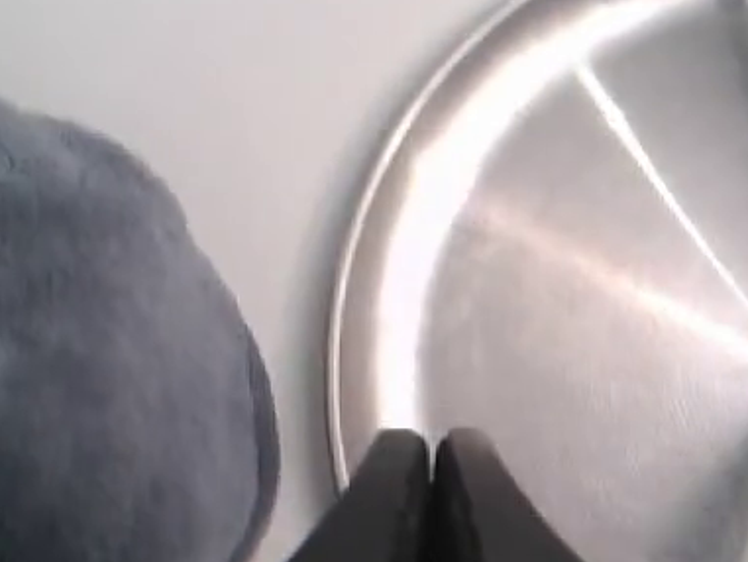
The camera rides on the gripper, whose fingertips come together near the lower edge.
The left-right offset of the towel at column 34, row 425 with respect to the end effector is 3.0 inches to the left.
